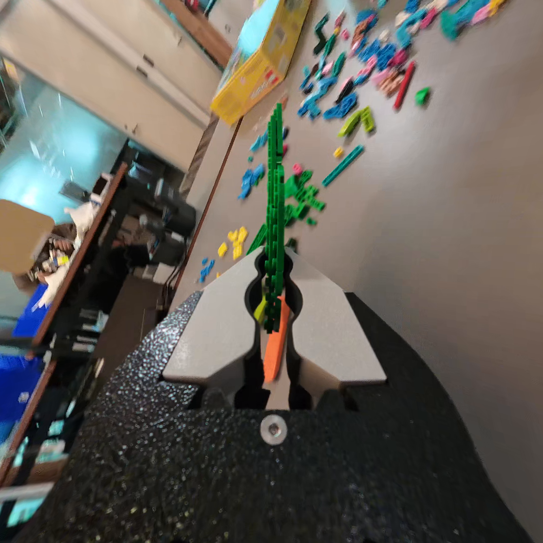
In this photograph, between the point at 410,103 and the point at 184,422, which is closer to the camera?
the point at 184,422

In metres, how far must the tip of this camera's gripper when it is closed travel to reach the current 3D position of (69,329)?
1.665

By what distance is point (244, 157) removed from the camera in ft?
1.374

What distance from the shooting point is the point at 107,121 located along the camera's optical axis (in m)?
3.167

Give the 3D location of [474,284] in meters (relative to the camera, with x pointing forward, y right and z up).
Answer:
(0.122, 0.109, -0.007)

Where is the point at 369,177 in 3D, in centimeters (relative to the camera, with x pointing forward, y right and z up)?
(19.8, 8.5, 8.2)

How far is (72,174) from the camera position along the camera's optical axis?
9.832 ft

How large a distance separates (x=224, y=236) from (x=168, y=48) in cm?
519.5

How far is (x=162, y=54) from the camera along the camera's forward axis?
12.051 ft

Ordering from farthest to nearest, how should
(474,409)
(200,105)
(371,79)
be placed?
(200,105) > (371,79) > (474,409)

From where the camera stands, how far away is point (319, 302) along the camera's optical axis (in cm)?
9.0

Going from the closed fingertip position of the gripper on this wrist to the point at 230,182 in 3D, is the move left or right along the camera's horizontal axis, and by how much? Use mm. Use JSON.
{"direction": "left", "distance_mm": 78}

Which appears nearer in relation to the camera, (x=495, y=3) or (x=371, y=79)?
(x=495, y=3)

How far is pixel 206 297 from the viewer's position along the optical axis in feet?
0.302

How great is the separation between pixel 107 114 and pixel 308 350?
177.71 inches

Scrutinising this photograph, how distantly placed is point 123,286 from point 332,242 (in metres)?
0.460

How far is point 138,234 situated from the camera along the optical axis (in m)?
3.576

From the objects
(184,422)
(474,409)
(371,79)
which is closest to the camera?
(184,422)

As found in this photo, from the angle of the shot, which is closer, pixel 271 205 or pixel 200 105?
pixel 271 205

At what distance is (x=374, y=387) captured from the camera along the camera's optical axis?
62 mm

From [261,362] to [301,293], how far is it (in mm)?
137

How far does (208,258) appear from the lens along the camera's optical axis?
371mm

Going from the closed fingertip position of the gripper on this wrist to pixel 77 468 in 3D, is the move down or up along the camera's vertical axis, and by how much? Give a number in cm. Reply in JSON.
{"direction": "down", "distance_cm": 5.6}

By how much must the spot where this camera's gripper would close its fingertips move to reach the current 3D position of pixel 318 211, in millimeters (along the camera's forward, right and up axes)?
(76, 47, 44)

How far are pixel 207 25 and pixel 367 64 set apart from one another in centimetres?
372.8

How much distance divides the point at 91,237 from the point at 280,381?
5.151 feet

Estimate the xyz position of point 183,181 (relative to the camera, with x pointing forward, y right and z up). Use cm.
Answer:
(395.7, -153.5, 157.0)
